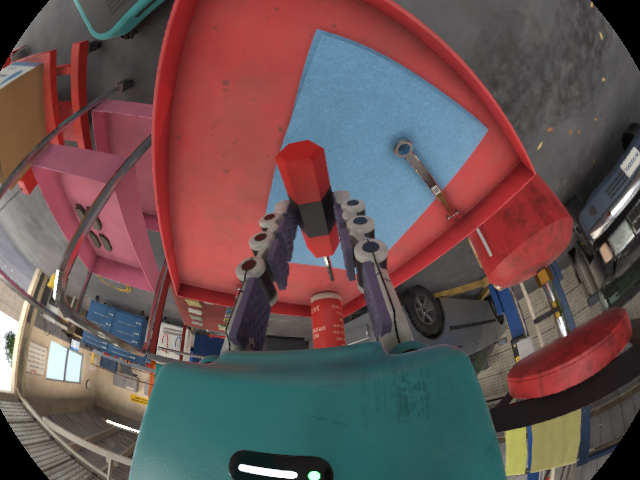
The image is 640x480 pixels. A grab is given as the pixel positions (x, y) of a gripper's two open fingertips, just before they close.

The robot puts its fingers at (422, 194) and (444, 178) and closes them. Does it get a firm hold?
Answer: Yes

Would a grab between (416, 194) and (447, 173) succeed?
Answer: Yes

